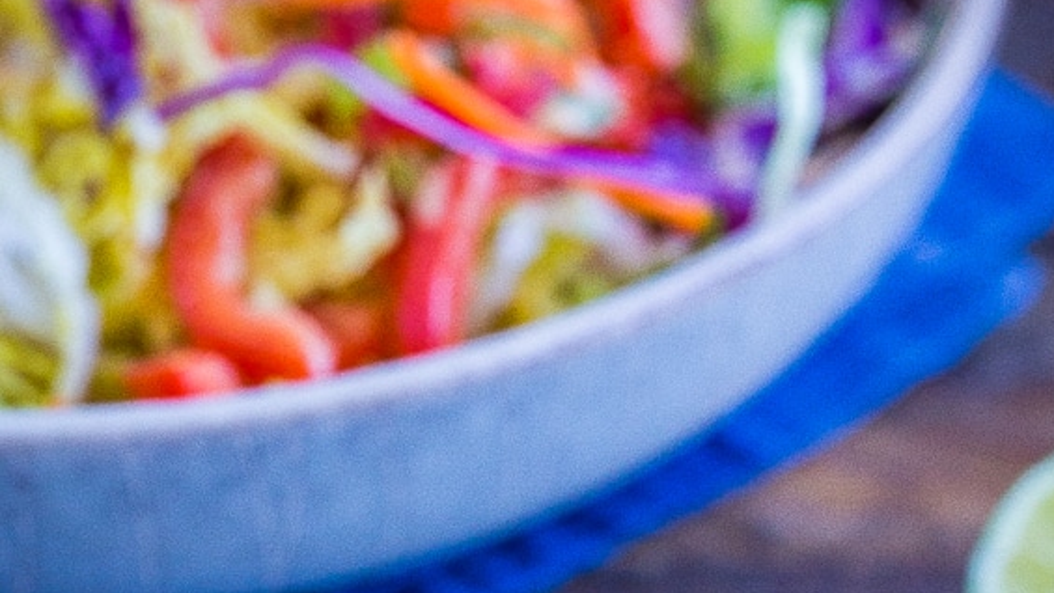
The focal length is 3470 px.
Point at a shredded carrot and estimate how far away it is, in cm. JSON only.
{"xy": [527, 135], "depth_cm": 49.5}
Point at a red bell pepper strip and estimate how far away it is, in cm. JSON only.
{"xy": [224, 271], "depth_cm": 47.5}
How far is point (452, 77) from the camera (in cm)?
49.3
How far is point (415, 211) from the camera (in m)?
0.488
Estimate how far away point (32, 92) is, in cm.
48.9
